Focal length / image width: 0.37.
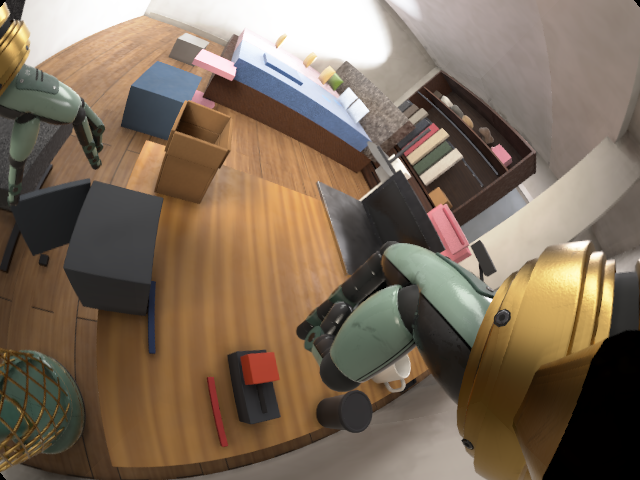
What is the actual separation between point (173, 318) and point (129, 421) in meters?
0.205

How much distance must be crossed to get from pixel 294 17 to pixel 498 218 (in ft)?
18.389

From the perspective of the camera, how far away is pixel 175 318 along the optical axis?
355 millimetres

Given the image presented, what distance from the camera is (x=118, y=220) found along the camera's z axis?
23.3cm

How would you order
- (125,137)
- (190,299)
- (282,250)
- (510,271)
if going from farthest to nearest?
(510,271)
(125,137)
(282,250)
(190,299)

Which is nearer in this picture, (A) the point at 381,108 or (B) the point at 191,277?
(B) the point at 191,277

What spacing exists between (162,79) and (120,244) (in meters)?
1.859

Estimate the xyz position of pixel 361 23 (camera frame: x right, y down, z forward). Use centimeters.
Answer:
(91.5, -477.1, 366.4)

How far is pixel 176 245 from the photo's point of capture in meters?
0.429

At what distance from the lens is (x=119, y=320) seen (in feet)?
0.915

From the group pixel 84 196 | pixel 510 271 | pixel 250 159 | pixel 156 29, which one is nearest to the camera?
pixel 84 196

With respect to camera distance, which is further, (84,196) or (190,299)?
(190,299)

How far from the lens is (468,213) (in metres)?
2.795

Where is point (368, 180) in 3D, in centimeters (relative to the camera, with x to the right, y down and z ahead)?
(78.2, -95.9, 371.0)

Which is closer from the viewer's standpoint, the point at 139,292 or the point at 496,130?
the point at 139,292

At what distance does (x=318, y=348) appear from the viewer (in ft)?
0.330

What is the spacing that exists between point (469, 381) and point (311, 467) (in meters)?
1.143

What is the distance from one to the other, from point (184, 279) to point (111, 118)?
1841mm

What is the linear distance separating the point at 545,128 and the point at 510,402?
4.262 metres

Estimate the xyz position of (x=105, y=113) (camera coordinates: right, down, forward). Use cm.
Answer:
(-167.4, -98.7, 112.9)

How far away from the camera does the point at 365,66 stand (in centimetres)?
467.2

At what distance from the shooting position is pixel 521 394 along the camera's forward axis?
22 millimetres

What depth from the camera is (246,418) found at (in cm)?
30.3
